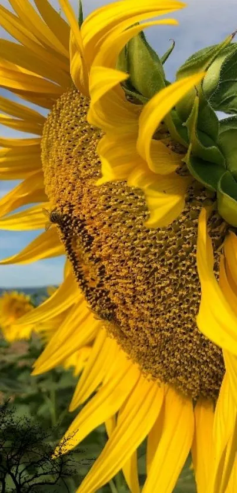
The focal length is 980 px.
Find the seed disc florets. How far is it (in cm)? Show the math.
Position in the image: (131, 256)
Opposite edges: (53, 107), (206, 395)
Apparent size = √((206 − 53)² + (395 − 107)²) = 326 px
Real size ≈ 17.0 cm
Distance = focal length × real size / apparent size = 980 × 17.0 / 326 = 51.1 cm
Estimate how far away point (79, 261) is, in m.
0.552
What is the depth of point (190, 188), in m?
0.463
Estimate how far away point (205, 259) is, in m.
0.451
